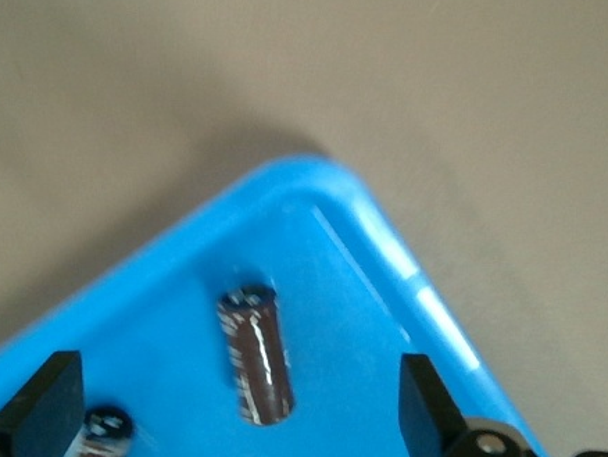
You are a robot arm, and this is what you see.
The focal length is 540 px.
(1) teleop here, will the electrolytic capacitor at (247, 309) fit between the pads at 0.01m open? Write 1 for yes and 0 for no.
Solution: 0
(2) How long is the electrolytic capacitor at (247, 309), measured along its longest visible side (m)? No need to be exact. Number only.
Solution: 0.07
